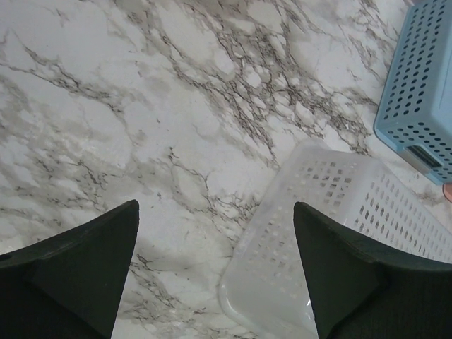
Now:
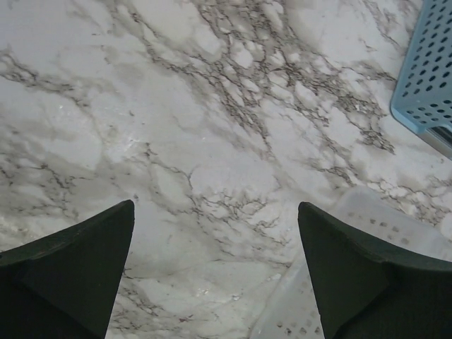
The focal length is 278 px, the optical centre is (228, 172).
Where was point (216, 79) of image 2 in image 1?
[230, 95]
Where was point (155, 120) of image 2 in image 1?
[178, 127]
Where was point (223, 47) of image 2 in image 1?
[236, 69]
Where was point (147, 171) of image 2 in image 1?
[169, 172]
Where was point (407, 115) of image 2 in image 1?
[388, 135]
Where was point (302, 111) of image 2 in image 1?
[301, 127]
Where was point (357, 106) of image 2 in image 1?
[346, 125]
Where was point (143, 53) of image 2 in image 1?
[170, 69]
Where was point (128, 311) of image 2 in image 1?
[148, 302]
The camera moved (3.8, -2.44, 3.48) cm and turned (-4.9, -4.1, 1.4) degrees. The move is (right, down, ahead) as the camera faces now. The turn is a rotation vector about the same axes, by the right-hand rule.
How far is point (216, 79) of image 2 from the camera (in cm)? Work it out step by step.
Same point in image 1: (230, 95)
Lens distortion: small
Corrected for the turn = (230, 95) rotated by (4.9, 4.1, -1.4) degrees = (248, 68)
Shift in x = 248 − 216 = 32 px
Pixels from centre = 248 − 228 = 20 px
Depth = (focal length × move right − pixels from centre × move ahead) ÷ shift = (278 × 3.8 − 20 × 3.48) ÷ 32 = (1056.4 − 69.6) ÷ 32 = 986.8 ÷ 32 = 30.8 cm
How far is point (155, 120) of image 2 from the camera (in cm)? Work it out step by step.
Same point in image 1: (178, 127)
Lens distortion: small
Corrected for the turn = (178, 127) rotated by (4.9, 4.1, -1.4) degrees = (196, 104)
Shift in x = 196 − 155 = 41 px
Pixels from centre = 196 − 228 = -32 px
Depth = (focal length × move right − pixels from centre × move ahead) ÷ shift = (278 × 3.8 − (-32) × 3.48) ÷ 41 = (1056.4 − (-111.36)) ÷ 41 = 1167.76 ÷ 41 = 28.5 cm
